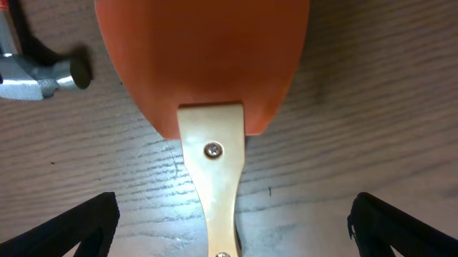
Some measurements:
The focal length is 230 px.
1. If the orange scraper near (205, 53) and the hammer near (31, 81) exchange spots in this image, where does the hammer near (31, 81) sit relative to the orange scraper near (205, 53), right or left?
right
2. If paper is unrolled rightward across the image from beyond both, which of the orange scraper near (205, 53) or the hammer near (31, 81) vanishes under it first?
the hammer
